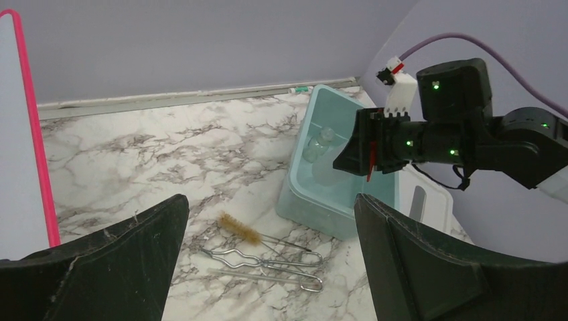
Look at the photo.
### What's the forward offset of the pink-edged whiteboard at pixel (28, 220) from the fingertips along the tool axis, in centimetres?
Still 3.9 cm.

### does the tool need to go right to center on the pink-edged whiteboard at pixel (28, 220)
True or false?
False.

